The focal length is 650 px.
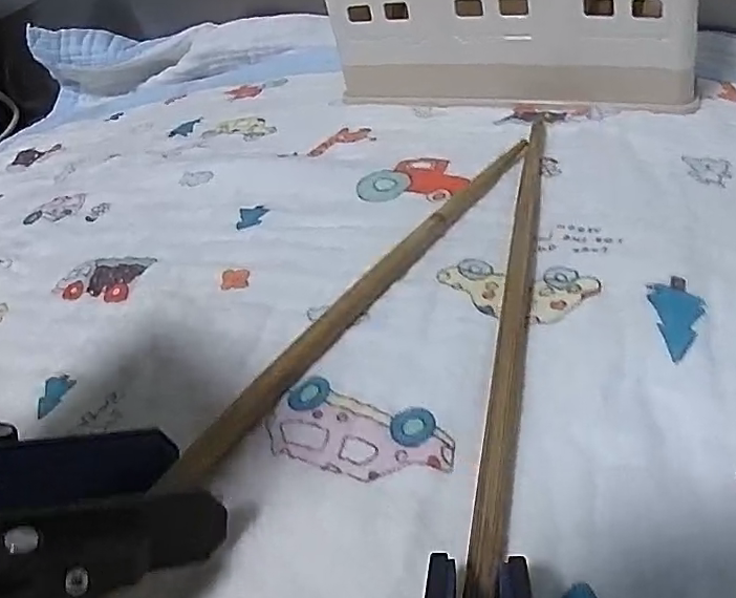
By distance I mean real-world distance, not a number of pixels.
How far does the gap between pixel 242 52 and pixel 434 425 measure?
38.6cm

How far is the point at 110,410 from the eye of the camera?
0.192 metres

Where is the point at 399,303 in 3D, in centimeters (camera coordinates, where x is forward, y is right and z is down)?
(19.9, 1.0, 0.1)

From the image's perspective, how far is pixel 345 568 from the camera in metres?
0.131

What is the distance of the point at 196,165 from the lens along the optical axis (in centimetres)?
33.0

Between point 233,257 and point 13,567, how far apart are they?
0.528 ft

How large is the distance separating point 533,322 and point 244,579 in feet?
0.339

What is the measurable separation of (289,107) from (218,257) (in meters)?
0.155

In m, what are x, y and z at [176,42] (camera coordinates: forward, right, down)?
(0.482, -0.159, -0.211)

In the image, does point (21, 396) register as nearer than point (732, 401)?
No

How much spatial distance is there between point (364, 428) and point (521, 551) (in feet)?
0.176

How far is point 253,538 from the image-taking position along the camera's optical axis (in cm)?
14.3

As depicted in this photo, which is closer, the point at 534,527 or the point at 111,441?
the point at 534,527

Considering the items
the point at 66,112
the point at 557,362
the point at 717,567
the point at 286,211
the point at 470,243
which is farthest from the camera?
the point at 66,112

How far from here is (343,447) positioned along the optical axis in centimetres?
15.9

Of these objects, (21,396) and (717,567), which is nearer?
(717,567)

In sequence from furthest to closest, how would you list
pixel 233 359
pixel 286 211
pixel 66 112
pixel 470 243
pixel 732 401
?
pixel 66 112
pixel 286 211
pixel 470 243
pixel 233 359
pixel 732 401

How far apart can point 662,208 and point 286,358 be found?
5.48 inches

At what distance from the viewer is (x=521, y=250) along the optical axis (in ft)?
0.665

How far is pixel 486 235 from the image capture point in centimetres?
21.9

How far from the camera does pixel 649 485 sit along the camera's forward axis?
0.129 meters

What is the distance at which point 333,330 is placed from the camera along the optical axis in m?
0.193

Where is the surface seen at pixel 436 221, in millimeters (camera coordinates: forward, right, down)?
(225, 23, -27)
